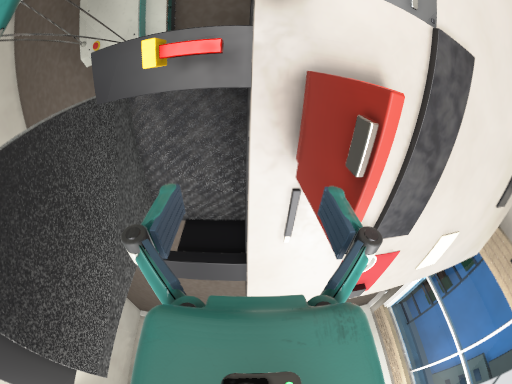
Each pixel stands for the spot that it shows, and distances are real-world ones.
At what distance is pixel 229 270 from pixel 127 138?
18.54 inches

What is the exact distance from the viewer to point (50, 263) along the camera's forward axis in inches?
7.49

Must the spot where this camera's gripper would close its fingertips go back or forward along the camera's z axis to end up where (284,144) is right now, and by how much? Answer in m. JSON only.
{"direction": "forward", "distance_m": 0.187}

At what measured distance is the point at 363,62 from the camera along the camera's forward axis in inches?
9.42

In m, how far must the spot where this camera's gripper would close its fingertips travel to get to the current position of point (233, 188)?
0.49

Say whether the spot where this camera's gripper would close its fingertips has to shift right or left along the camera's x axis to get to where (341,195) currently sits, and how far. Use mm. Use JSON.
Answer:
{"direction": "right", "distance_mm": 57}

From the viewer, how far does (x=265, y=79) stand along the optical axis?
0.854ft

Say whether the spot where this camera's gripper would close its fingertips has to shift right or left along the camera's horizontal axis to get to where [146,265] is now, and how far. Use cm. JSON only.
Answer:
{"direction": "left", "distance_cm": 4.8}

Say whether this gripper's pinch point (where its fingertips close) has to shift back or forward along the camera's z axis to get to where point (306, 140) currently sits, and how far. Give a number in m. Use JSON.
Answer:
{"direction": "forward", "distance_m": 0.100}

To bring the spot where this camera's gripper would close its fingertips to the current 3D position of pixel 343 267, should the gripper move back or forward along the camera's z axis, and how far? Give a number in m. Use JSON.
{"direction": "back", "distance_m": 0.059}

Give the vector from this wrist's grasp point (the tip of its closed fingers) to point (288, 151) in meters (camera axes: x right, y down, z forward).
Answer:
(0.057, -0.073, 0.195)

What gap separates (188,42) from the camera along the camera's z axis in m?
0.17

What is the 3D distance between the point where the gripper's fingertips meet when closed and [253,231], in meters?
0.32

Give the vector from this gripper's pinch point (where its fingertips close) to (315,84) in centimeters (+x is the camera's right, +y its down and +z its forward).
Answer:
(6.7, -12.2, 5.6)

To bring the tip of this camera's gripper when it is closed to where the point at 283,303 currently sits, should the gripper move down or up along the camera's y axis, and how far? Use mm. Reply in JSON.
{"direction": "down", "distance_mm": 30}

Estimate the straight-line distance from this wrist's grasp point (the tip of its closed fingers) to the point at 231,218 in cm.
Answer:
57.8

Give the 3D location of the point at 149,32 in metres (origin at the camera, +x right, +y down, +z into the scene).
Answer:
(-0.454, -0.680, 0.584)

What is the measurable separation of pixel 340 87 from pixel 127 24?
0.91m

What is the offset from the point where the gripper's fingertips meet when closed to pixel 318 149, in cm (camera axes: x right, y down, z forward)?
(6.9, -5.0, 6.9)

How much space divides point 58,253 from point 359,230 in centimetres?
41.6
